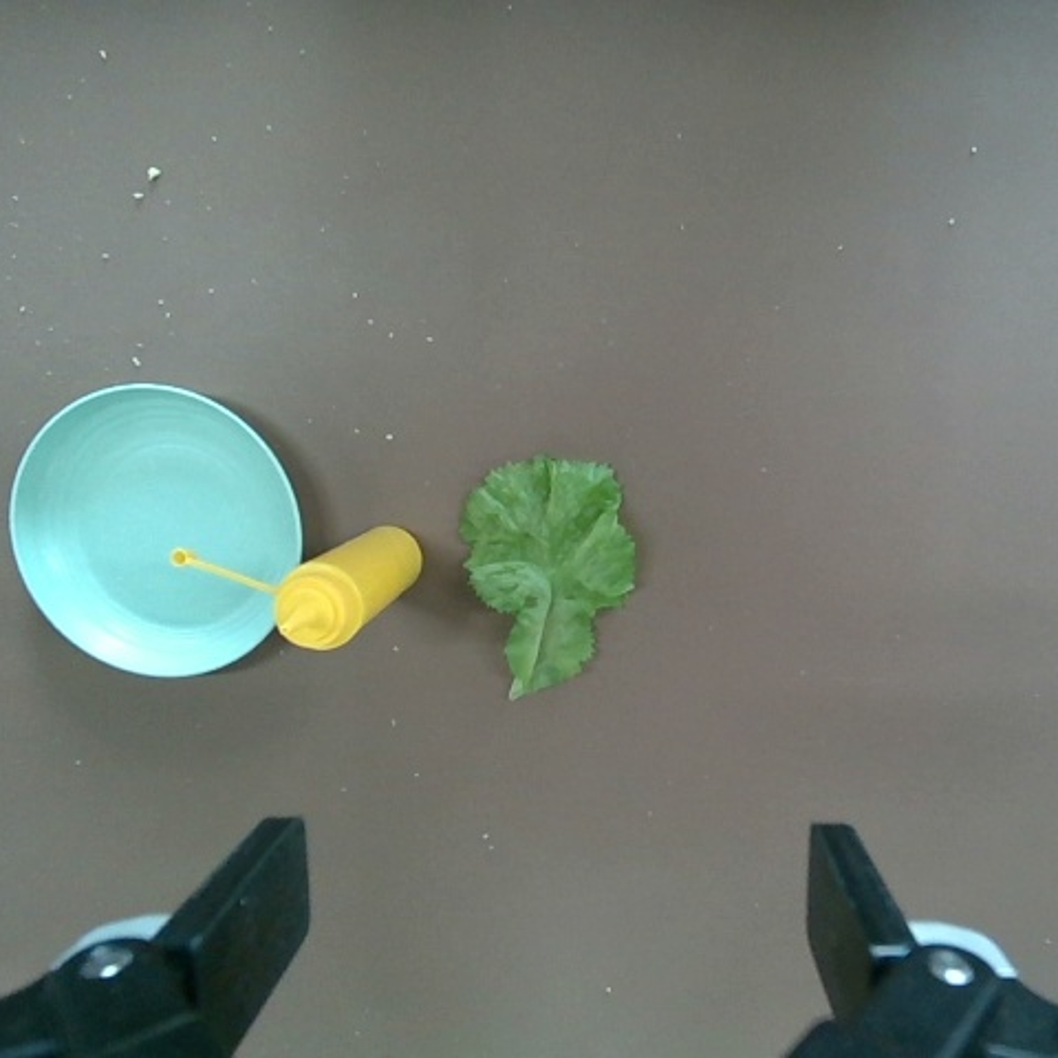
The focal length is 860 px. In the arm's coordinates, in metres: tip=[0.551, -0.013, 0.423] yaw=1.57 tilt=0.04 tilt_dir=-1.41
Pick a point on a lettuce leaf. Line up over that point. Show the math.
Lettuce leaf: at (552, 560)
Where the gripper would land: (623, 546)
Gap right in the picture ≈ -0.048 m
Gap up in the picture ≈ -0.010 m
Picture right, in the arm's axes = (cos(yaw), sin(yaw)) = (cos(1.57), sin(1.57)) = (0.001, 1.000)
Picture up, in the arm's axes = (-sin(yaw), cos(yaw)) = (-1.000, 0.001)
Move = gap right × picture right + gap up × picture up = -0.048 × (0.001, 1.000) + (-0.010) × (-1.000, 0.001) = (0.010, -0.048) m
Goal = tip + move = (0.551, -0.013) + (0.010, -0.048) = (0.561, -0.061) m
Distance to move = √(0.010² + (-0.048)²) = 0.049 m
Lined up before moving (within 0.02 m)? 0.049 ≥ 0.02, so no
